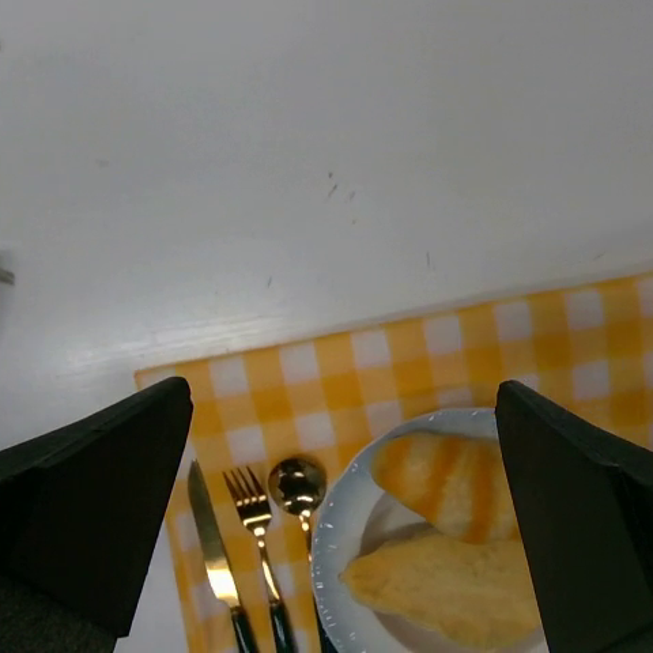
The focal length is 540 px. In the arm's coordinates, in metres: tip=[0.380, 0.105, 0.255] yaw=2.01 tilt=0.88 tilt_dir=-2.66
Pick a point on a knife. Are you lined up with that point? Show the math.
Knife: pixel (221, 578)
Where the gripper would land if lowered straight down: (371, 353)
Error right in the image ≈ -0.109 m
Error up in the image ≈ -0.164 m
Image right, in the arm's axes = (cos(yaw), sin(yaw)) = (cos(2.01), sin(2.01)) = (-0.425, 0.905)
Image up, in the arm's axes = (-sin(yaw), cos(yaw)) = (-0.905, -0.425)
Move = error right · image right + error up · image up = -0.109 · (-0.425, 0.905) + (-0.164) · (-0.905, -0.425) = (0.195, -0.029) m
Goal = tip + move = (0.380, 0.105) + (0.195, -0.029) = (0.575, 0.076) m
Distance to move = √(0.195² + (-0.029)²) = 0.197 m
Lined up (within 0.02 m)? 0.197 ≥ 0.02, so no
